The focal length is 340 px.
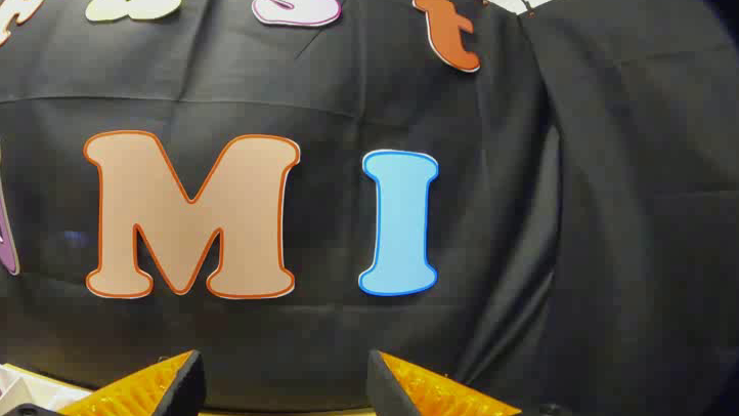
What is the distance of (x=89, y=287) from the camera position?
412mm

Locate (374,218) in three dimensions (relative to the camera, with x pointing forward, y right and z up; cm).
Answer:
(64.8, 1.0, -2.4)

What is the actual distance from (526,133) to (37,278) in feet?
4.19

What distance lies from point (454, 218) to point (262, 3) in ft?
2.24

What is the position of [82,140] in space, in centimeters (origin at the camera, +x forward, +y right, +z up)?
(39.1, -48.7, 14.3)

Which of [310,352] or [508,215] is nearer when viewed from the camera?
[310,352]

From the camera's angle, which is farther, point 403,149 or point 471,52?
point 471,52

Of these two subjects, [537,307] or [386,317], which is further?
[537,307]

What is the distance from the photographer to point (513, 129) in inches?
33.45

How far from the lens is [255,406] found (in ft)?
1.84

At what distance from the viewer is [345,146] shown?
2.044 ft

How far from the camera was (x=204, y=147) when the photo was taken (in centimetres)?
49.2

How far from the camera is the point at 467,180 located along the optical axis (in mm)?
767

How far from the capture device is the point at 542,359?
0.79 meters

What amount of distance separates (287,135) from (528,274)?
725mm

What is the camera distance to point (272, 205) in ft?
1.80

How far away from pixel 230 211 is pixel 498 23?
1.12m

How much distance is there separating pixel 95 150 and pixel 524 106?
108.3cm

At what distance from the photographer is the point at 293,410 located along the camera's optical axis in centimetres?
59.9

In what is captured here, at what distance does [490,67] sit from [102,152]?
100.9 cm

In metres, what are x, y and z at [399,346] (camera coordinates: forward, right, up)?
(0.664, 0.081, -0.343)
